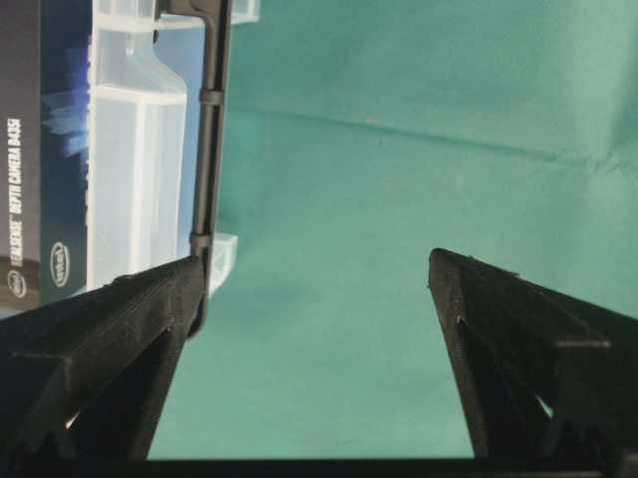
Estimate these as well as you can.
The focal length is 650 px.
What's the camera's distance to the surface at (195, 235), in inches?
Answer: Roughly 10.7 inches.
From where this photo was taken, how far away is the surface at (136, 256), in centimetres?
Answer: Roughly 21.1 centimetres.
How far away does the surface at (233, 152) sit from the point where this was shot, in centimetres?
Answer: Roughly 36.6 centimetres.
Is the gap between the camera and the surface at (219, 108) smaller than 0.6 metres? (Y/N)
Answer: Y.
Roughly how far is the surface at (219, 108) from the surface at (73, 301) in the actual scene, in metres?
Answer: Roughly 0.159 metres.
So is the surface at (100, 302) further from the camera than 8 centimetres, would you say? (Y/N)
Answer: Y.
